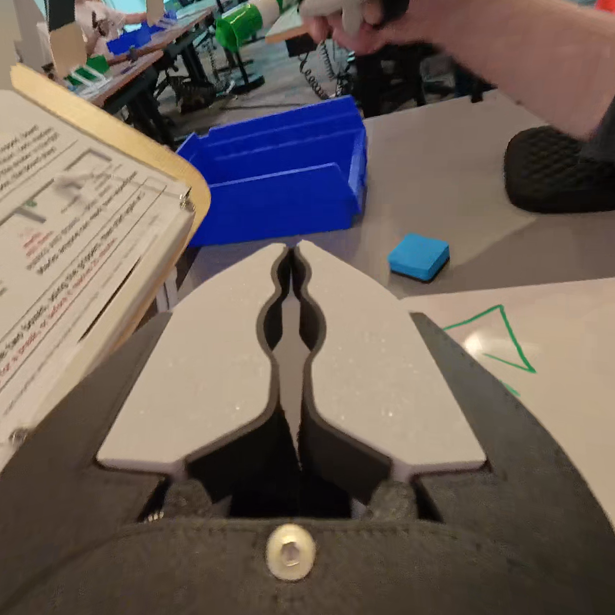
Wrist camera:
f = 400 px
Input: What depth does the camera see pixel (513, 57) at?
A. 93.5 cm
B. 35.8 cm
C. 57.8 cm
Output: B. 35.8 cm
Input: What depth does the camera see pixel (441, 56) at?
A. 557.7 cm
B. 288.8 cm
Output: B. 288.8 cm
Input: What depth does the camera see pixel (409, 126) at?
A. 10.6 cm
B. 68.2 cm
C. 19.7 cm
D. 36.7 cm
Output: B. 68.2 cm
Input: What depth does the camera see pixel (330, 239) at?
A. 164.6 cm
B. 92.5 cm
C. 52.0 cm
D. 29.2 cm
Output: C. 52.0 cm
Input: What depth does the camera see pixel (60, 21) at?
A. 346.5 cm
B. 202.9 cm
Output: B. 202.9 cm
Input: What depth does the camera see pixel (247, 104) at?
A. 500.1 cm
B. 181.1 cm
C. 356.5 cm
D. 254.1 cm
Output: C. 356.5 cm
